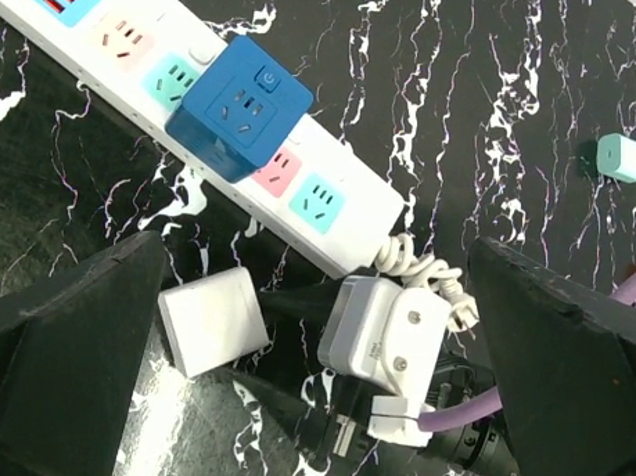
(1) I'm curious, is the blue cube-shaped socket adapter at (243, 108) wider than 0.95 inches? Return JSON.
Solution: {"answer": true}
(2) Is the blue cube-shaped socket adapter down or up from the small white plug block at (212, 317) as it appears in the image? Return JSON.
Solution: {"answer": "up"}
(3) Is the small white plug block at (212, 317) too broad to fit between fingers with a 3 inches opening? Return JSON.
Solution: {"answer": false}
